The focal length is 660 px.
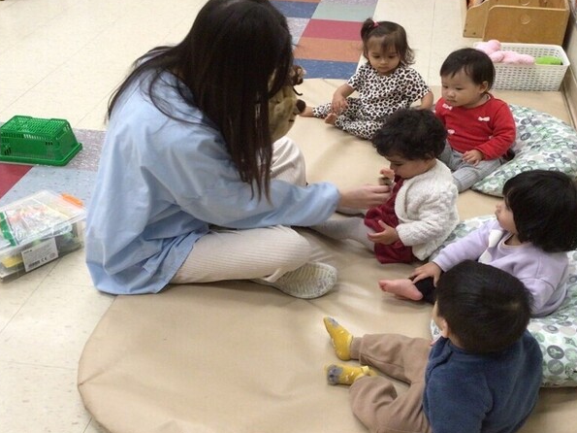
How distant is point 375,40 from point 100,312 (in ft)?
4.40

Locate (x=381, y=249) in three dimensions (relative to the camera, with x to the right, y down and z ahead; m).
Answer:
(0.28, 0.10, 1.94)

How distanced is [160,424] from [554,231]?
974mm

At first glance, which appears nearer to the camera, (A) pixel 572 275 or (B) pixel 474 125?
(A) pixel 572 275

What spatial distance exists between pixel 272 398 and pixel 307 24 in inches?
110

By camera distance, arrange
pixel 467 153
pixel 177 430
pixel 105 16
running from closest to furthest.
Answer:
pixel 177 430
pixel 467 153
pixel 105 16

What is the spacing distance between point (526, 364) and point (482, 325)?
24 centimetres

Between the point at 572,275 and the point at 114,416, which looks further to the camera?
the point at 572,275

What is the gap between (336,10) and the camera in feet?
13.4

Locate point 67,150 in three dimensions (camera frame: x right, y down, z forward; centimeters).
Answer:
(-84, -25, 254)

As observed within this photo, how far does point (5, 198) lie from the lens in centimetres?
231

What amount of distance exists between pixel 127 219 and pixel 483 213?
3.77 feet

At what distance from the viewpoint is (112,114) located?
5.49 ft

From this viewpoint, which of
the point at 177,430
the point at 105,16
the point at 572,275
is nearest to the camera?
the point at 177,430

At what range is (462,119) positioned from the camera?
2313mm

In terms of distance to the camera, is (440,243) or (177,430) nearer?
(177,430)

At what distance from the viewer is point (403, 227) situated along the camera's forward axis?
72.3 inches

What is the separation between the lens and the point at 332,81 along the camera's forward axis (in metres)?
3.05

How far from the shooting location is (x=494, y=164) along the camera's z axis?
7.54ft

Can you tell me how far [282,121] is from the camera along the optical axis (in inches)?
70.2

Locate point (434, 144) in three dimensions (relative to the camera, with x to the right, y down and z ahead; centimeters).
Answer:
(39, -19, 176)

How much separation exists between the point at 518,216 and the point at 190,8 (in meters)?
3.21

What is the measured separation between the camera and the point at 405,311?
178 centimetres
